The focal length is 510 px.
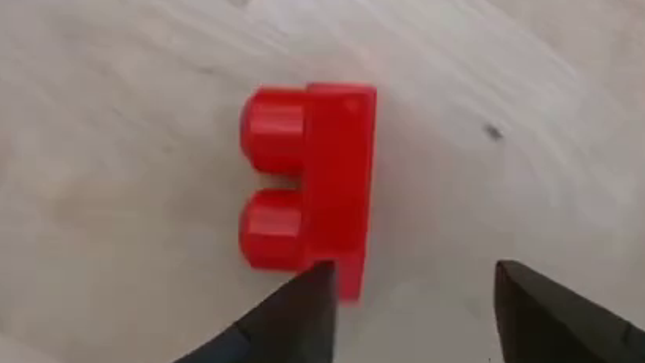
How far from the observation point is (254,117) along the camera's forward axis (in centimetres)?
15.0

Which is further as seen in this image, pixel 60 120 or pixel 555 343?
pixel 60 120

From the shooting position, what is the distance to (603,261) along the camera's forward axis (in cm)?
18.6

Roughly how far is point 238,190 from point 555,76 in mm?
118

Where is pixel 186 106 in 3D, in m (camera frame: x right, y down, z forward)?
(-0.045, -0.025, 0.175)

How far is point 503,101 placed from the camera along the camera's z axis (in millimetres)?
174

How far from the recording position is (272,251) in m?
0.157

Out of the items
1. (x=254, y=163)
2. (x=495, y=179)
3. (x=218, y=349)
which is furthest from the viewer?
(x=495, y=179)

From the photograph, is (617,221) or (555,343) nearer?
(555,343)

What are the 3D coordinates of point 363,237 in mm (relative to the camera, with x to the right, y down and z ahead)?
(12, 16, 149)

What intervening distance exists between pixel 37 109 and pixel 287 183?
8.5 cm

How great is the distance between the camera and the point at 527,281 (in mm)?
90

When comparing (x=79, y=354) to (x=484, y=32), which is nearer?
(x=484, y=32)

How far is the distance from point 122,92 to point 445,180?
114 mm

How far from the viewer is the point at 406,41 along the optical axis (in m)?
0.171

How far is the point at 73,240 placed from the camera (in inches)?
7.24

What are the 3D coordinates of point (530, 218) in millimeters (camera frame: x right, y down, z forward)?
(77, 14, 182)

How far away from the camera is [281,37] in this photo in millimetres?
170

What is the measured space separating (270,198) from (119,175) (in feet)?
0.186

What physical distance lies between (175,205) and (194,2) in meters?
0.068

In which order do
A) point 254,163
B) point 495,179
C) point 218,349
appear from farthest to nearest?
point 495,179 → point 254,163 → point 218,349

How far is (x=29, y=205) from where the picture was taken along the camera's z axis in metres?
0.181
